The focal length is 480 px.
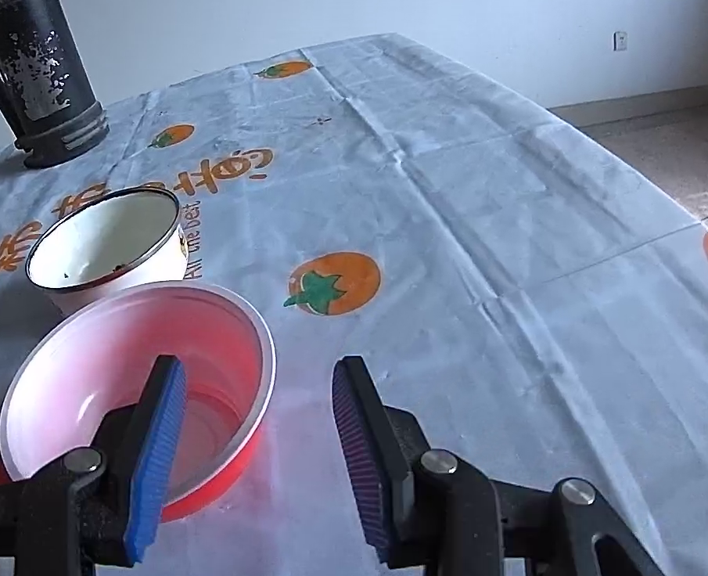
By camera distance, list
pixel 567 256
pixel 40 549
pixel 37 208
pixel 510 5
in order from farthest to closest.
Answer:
pixel 510 5 > pixel 37 208 > pixel 567 256 > pixel 40 549

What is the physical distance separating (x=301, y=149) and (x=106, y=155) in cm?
26.4

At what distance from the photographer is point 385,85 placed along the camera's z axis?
52.1 centimetres

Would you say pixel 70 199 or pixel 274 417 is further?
pixel 70 199

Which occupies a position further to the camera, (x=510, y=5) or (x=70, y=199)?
(x=510, y=5)

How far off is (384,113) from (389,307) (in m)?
0.271

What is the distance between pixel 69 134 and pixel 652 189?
623mm

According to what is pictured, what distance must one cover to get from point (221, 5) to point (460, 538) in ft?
6.147

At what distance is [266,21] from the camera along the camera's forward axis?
1.596 meters

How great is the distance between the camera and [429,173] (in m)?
0.355

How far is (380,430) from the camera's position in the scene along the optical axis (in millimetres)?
93

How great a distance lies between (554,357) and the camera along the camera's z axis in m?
0.214

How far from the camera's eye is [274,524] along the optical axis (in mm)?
170

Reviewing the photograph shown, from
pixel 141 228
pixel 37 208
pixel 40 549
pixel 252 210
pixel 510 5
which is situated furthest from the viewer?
pixel 510 5

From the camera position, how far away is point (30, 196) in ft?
1.463

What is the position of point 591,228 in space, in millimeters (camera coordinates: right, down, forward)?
(153, -34, 280)

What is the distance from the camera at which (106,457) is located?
0.249ft

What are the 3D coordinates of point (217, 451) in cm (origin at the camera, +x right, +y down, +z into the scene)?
(-5.7, 7.3, 19.7)

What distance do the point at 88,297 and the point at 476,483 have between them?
0.723 feet

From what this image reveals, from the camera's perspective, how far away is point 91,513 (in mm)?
64

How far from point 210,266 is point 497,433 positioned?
0.205 m

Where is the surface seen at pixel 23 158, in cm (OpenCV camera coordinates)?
(-48.5, -18.9, 57.3)

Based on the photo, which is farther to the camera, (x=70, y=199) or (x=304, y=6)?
(x=304, y=6)
